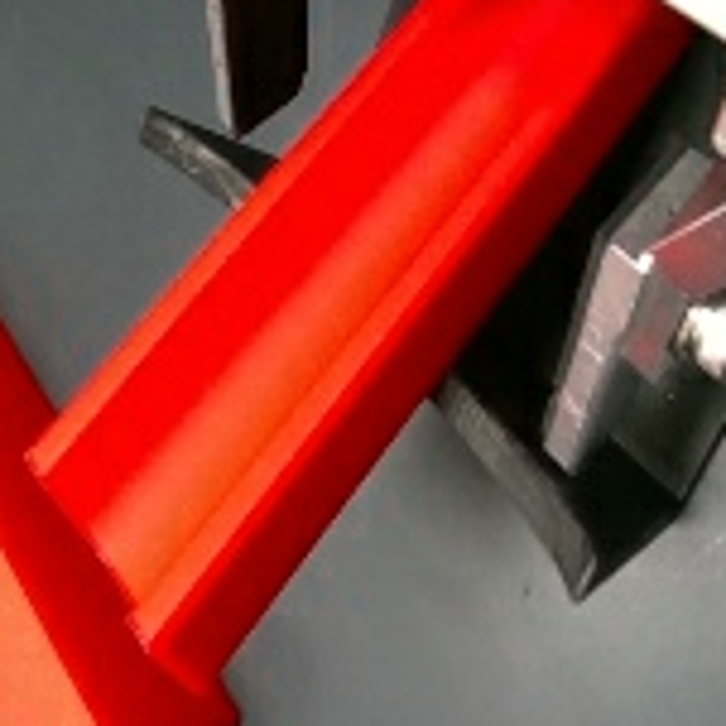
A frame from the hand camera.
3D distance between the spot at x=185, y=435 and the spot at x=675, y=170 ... 8.3 cm
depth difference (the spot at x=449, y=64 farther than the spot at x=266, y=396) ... 2.0 cm
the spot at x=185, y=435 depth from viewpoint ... 12.3 cm
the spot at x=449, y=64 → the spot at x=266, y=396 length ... 6.0 cm
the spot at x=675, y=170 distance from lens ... 11.6 cm
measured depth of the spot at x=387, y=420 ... 13.5 cm
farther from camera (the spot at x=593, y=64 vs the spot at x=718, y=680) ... the spot at x=718, y=680
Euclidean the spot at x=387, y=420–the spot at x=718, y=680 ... 9.9 cm
